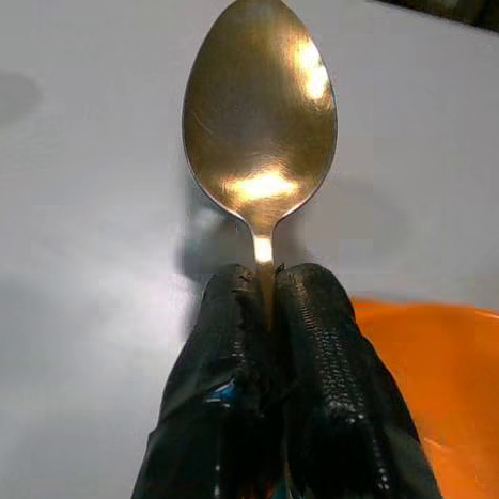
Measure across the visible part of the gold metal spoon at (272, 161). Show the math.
Physical size ≈ 4.1 cm
Edge pixels: (187, 161), (331, 161)
Size in pixels = 331 - 187 = 144 px
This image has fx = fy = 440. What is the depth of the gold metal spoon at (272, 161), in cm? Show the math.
Distance from the camera = focal length × physical size / size in pixels = 440 × 4.1 / 144 = 12.5 cm
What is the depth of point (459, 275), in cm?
30.4
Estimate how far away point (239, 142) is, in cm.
12.4
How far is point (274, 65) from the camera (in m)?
0.12
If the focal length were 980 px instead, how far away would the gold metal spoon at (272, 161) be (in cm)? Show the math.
Distance from the camera = focal length × physical size / size in pixels = 980 × 4.1 / 144 = 27.9 cm
